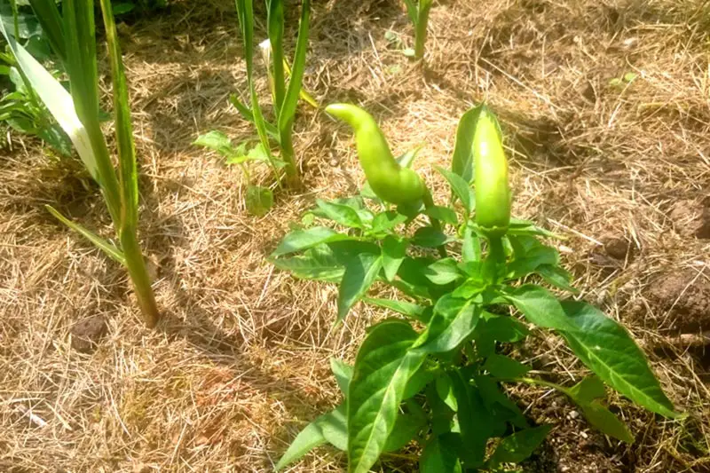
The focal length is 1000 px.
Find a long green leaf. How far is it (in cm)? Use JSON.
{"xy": [595, 345], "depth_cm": 63.9}
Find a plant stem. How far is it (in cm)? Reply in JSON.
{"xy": [139, 277], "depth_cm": 84.5}
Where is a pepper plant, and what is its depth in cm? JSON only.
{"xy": [452, 314], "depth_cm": 62.9}
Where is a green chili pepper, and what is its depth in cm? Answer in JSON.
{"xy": [491, 177], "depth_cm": 62.0}
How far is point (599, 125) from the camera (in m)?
0.976
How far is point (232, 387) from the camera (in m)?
0.851
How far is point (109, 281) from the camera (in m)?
0.927
